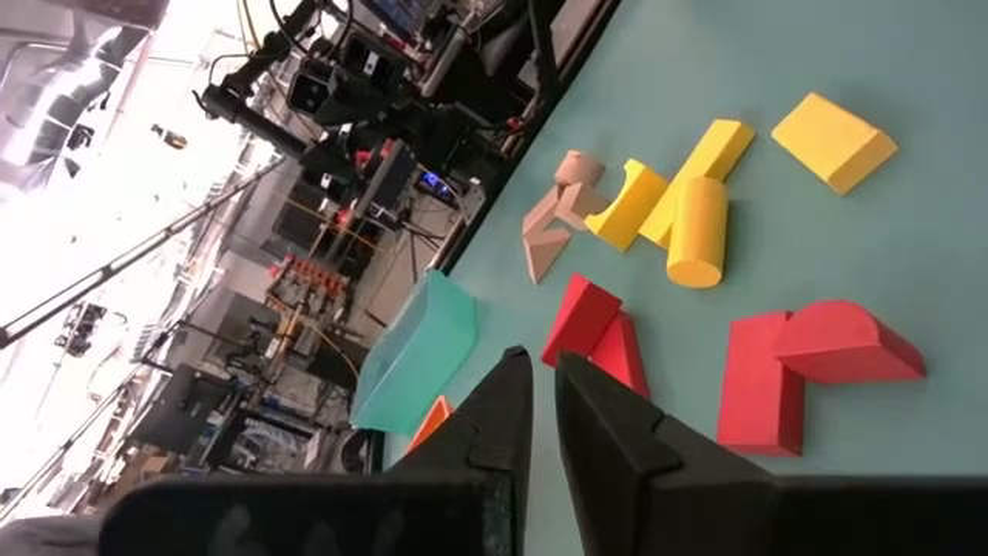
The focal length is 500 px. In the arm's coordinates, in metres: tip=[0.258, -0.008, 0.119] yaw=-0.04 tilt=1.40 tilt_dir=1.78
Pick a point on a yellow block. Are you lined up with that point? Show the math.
Yellow block: at (842, 147)
Where the gripper would land if lowered vertically: (864, 528)
Offset right in the picture ≈ 0.076 m (measured parallel to the ground, though from here the point appears left of the landing spot)
Offset up in the picture ≈ 0.122 m
Picture right, in the arm's axes = (cos(yaw), sin(yaw)) = (cos(-0.04), sin(-0.04)) = (0.999, -0.040)
Picture up, in the arm's axes = (-sin(yaw), cos(yaw)) = (0.040, 0.999)
Move = offset right · picture right + offset up · picture up = 0.076 · (0.999, -0.040) + 0.122 · (0.040, 0.999) = (0.081, 0.119) m
Goal = tip + move = (0.258, -0.008) + (0.081, 0.119) = (0.339, 0.111) m
Distance to move = √(0.081² + 0.119²) = 0.144 m
Lined up (within 0.02 m)? 0.144 ≥ 0.02, so no
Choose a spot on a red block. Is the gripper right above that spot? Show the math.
Red block: at (760, 422)
Where the gripper would land if lowered vertically: (864, 528)
Offset right in the picture ≈ -0.011 m
Offset up in the picture ≈ 0.042 m
Picture right, in the arm's axes = (cos(yaw), sin(yaw)) = (cos(-0.04), sin(-0.04)) = (0.999, -0.040)
Picture up, in the arm's axes = (-sin(yaw), cos(yaw)) = (0.040, 0.999)
Move = offset right · picture right + offset up · picture up = -0.011 · (0.999, -0.040) + 0.042 · (0.040, 0.999) = (-0.009, 0.042) m
Goal = tip + move = (0.258, -0.008) + (-0.009, 0.042) = (0.249, 0.034) m
Distance to move = √((-0.009)² + 0.042²) = 0.043 m
Lined up (within 0.02 m)? 0.043 ≥ 0.02, so no
